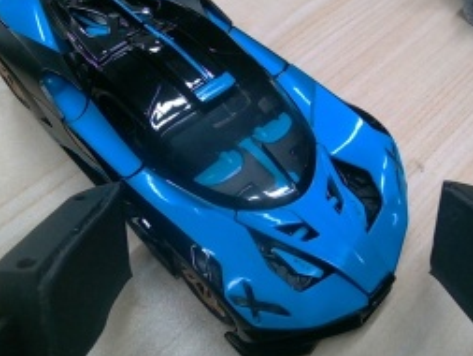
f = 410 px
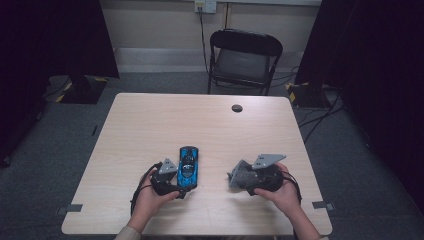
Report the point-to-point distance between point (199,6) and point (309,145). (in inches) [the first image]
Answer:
1.8 inches
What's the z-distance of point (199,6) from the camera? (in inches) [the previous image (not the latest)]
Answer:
4.1 inches
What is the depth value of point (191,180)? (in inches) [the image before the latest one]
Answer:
3.4 inches
